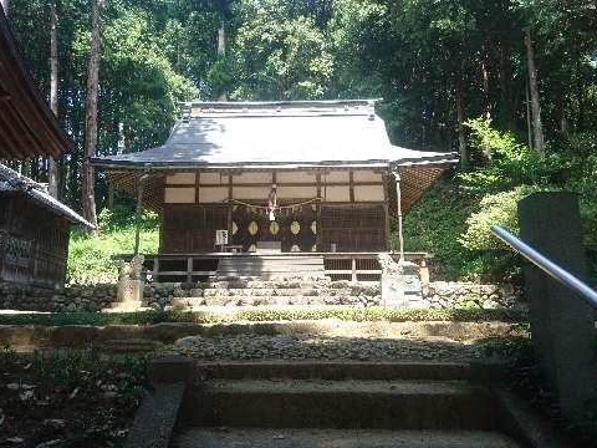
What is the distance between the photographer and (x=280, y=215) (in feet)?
62.6

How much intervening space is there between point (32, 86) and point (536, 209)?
18.8ft

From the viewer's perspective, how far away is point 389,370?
13.0ft

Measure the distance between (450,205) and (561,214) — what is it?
24.1m

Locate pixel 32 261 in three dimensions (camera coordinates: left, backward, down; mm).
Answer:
(8879, -17505, 1269)

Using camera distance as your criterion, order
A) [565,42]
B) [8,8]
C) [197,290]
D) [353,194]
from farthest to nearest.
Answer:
[565,42], [353,194], [197,290], [8,8]

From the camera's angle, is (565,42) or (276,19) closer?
(565,42)

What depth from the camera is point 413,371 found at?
12.9 ft

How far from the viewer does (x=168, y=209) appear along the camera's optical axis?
18790 mm

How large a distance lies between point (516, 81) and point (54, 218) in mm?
23224

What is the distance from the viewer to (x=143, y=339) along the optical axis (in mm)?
6384

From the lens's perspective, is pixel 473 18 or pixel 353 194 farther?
pixel 473 18

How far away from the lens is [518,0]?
20.0 metres

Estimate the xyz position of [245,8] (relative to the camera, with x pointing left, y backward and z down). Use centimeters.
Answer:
(392, -3902, -1600)

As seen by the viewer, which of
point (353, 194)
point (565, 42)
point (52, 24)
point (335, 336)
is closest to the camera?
point (335, 336)

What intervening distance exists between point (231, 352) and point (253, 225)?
48.1ft

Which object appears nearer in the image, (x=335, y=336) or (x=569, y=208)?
(x=569, y=208)

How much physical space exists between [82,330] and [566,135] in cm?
2459

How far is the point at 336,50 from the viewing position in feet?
112

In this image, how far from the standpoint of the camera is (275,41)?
36391 mm

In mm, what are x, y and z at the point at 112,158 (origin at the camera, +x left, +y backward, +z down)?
(5677, -16012, -1992)

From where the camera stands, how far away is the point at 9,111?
6.49 m

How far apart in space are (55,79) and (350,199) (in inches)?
696
